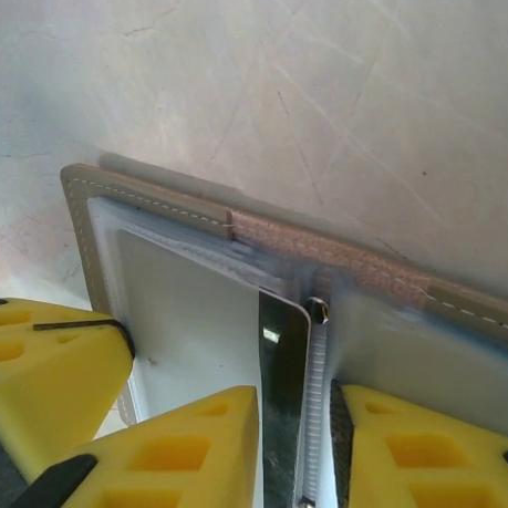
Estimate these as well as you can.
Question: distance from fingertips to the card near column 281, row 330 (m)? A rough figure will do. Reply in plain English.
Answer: Distance is 0.02 metres.

